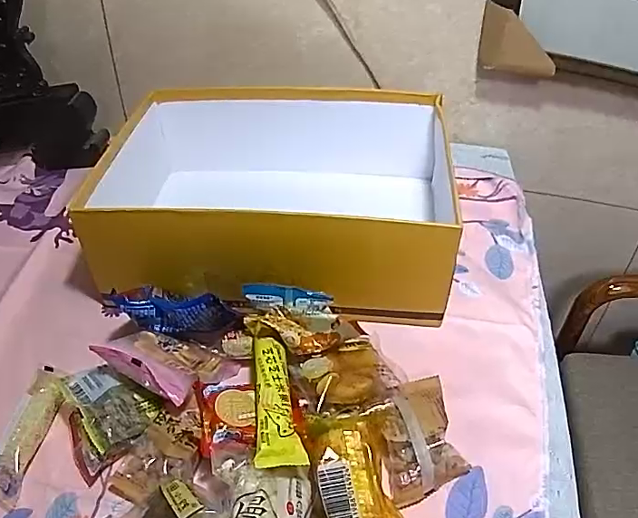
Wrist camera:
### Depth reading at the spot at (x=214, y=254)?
~0.460 metres

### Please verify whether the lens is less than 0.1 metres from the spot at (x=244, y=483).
No

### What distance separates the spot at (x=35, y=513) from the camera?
~0.367 metres

